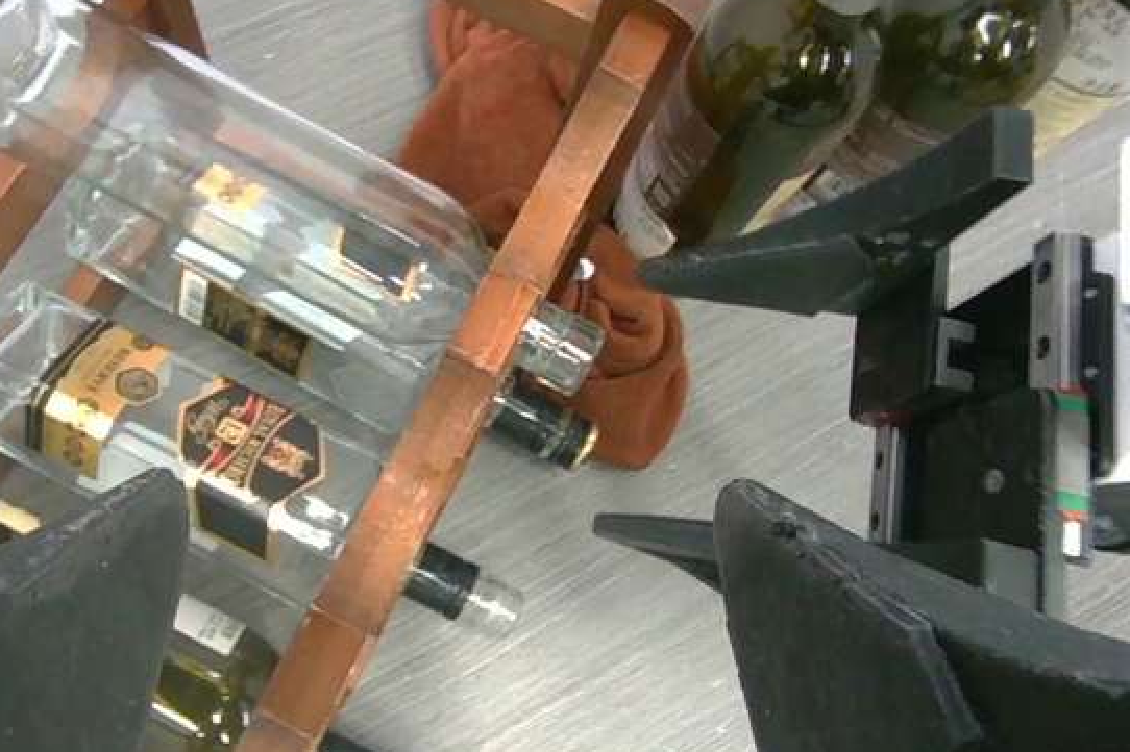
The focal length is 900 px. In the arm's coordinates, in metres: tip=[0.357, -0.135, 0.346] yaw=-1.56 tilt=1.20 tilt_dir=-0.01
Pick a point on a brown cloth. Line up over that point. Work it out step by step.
Brown cloth: at (495, 96)
Going straight down, the gripper lands at: (411, 624)
Gap right in the picture ≈ 0.038 m
Gap up in the picture ≈ 0.277 m
Picture right, in the arm's axes = (cos(yaw), sin(yaw)) = (cos(-1.56), sin(-1.56)) = (0.011, -1.000)
Picture up, in the arm's axes = (-sin(yaw), cos(yaw)) = (1.000, 0.011)
Move = gap right · picture right + gap up · picture up = 0.038 · (0.011, -1.000) + 0.277 · (1.000, 0.011) = (0.277, -0.035) m
Goal = tip + move = (0.357, -0.135) + (0.277, -0.035) = (0.634, -0.170) m
Distance to move = √(0.277² + (-0.035)²) = 0.279 m
Lined up already (within 0.02 m)? 0.279 ≥ 0.02, so no
